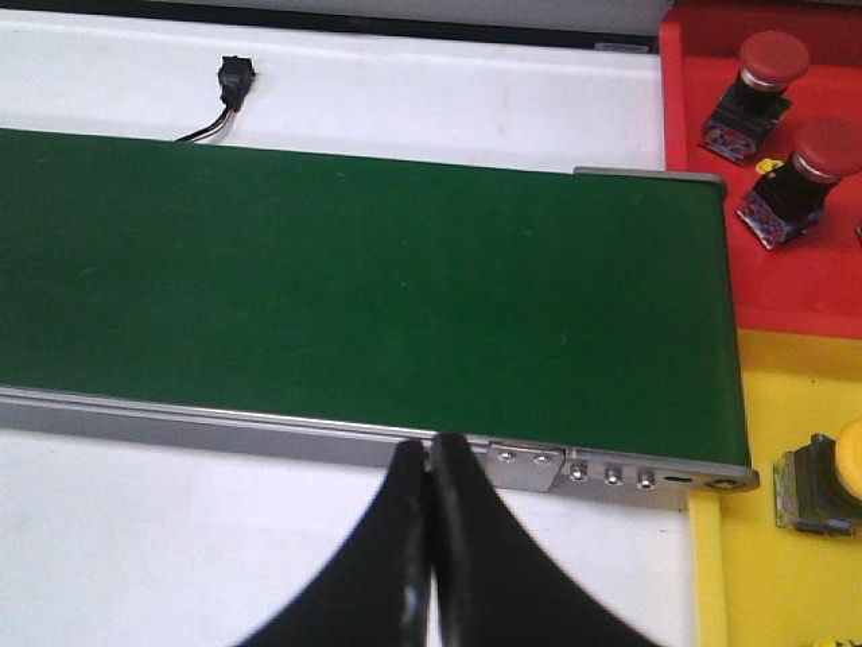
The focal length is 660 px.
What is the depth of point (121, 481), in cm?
35.3
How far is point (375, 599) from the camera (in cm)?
6.8
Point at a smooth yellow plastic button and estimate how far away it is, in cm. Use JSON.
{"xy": [849, 445], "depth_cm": 27.5}
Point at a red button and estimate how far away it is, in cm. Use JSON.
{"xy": [776, 57], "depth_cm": 37.7}
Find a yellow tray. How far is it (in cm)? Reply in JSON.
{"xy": [776, 587], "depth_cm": 31.9}
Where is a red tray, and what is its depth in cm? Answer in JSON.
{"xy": [800, 286], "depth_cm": 39.4}
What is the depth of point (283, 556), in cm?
33.3
